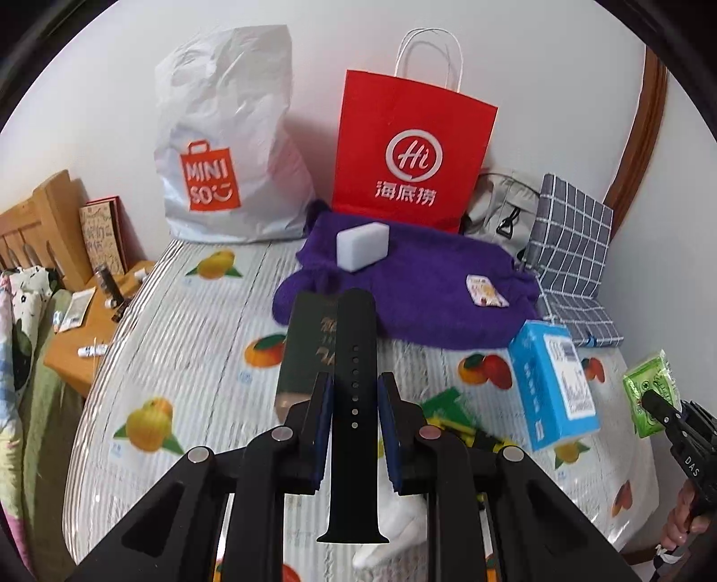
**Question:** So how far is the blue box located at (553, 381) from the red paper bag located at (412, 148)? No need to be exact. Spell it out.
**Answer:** three hundred fifty-nine millimetres

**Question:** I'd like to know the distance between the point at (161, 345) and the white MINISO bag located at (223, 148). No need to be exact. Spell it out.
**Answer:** two hundred forty-five millimetres

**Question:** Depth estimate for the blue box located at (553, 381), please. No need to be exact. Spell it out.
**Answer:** two hundred forty-four millimetres

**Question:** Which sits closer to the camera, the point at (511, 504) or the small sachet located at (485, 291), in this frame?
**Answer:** the point at (511, 504)

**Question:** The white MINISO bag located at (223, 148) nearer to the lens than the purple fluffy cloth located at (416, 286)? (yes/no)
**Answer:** yes

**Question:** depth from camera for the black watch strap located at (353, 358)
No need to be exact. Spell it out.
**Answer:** one hundred twenty-seven millimetres

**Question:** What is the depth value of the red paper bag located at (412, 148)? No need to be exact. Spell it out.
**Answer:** three hundred forty-four millimetres

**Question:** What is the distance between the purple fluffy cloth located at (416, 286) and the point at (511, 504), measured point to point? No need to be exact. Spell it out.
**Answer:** three hundred fifty-seven millimetres

